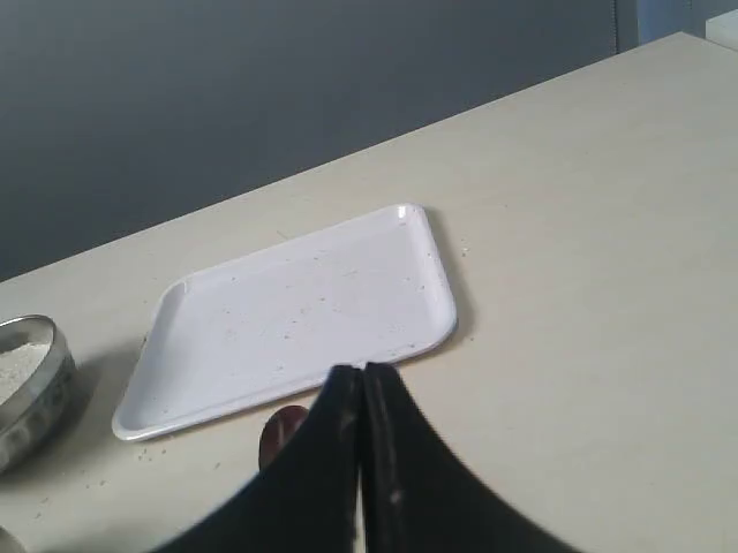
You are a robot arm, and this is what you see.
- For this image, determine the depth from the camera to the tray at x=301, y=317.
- 44.3 centimetres
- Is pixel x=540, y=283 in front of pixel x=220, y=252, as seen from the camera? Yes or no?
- Yes
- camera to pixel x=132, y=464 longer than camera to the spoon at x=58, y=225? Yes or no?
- Spoon not visible
